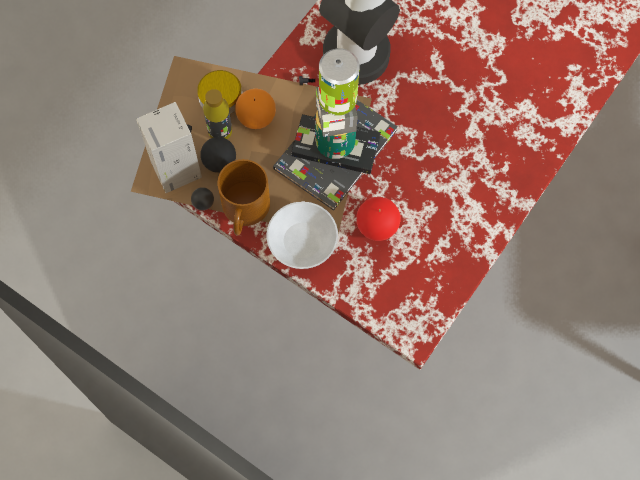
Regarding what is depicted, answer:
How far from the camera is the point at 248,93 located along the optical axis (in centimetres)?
205.6

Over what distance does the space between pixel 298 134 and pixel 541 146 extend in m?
0.465

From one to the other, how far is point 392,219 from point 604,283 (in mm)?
1090

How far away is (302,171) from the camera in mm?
2059

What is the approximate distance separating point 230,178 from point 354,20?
14.34 inches

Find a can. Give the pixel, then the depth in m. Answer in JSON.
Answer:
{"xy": [338, 82], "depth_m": 1.773}

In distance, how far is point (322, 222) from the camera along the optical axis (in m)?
2.026

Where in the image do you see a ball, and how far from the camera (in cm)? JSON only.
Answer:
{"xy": [202, 198], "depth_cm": 201.1}

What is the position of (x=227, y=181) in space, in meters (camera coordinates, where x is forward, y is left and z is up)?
(2.022, 0.170, 0.108)

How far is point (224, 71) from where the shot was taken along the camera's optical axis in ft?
6.910

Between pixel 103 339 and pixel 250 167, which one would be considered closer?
pixel 250 167

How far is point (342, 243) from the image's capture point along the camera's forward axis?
6.651 feet

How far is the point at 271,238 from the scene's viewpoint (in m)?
2.004

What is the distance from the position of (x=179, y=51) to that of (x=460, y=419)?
1277 millimetres

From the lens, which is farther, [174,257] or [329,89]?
[174,257]

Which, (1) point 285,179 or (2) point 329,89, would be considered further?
(1) point 285,179

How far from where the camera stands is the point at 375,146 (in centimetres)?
205.5

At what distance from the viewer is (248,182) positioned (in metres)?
2.063

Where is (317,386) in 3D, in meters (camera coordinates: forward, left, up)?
(2.767, 0.006, -0.369)
